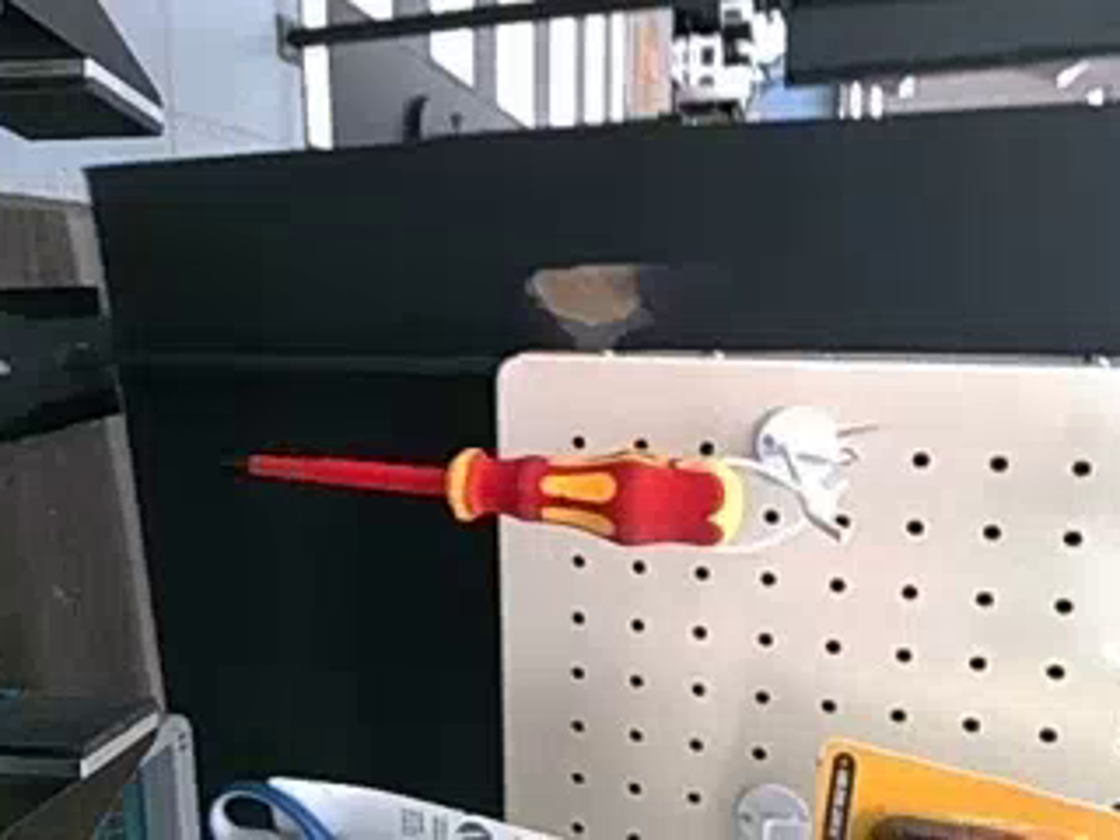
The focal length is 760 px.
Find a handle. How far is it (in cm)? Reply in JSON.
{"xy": [645, 498], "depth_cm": 24.7}
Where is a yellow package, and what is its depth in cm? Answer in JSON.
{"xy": [890, 796], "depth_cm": 27.9}
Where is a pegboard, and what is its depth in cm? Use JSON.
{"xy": [1020, 638], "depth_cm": 31.2}
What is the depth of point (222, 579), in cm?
47.8
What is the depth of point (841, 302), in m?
0.341
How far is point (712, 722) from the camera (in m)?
0.357
